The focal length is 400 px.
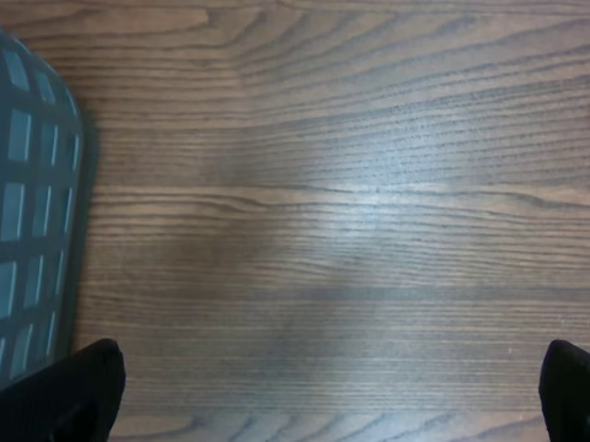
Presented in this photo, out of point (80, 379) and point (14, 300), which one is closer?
point (80, 379)

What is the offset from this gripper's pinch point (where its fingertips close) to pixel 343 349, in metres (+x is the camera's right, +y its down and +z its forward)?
(0.028, 0.057, 0.187)

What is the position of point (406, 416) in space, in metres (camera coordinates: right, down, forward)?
(0.080, 0.141, 0.280)

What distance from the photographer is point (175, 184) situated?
28.7cm

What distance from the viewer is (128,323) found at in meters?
0.29

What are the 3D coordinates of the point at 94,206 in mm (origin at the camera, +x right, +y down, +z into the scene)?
(-140, -10, 290)

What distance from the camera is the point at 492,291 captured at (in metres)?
0.28

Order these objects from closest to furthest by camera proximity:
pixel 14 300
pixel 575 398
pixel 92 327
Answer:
1. pixel 575 398
2. pixel 14 300
3. pixel 92 327

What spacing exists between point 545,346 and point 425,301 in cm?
9.4

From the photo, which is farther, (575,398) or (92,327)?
(92,327)

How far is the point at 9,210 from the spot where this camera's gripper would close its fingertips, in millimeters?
169

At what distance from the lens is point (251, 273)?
0.28 m

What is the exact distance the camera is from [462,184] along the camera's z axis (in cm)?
27.5

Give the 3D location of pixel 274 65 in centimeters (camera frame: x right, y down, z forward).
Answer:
(-1.4, -10.9, 28.1)

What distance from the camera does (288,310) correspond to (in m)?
0.28

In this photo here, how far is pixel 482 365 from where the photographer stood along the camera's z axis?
0.28m

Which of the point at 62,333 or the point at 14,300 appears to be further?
the point at 62,333

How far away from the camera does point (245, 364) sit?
286 mm

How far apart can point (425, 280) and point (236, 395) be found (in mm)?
158

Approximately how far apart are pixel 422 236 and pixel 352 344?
0.09 meters

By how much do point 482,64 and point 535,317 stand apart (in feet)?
0.61

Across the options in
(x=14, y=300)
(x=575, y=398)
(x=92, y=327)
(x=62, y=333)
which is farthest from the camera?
(x=92, y=327)

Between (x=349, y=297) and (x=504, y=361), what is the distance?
122 millimetres

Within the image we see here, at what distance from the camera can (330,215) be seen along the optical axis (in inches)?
11.04

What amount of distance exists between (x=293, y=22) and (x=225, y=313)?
0.690ft

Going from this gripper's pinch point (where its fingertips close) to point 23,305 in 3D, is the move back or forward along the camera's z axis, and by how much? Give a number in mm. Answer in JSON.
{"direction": "forward", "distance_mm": 115}

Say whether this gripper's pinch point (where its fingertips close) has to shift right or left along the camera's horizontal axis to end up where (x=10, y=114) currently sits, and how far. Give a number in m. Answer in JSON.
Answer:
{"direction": "left", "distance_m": 0.130}
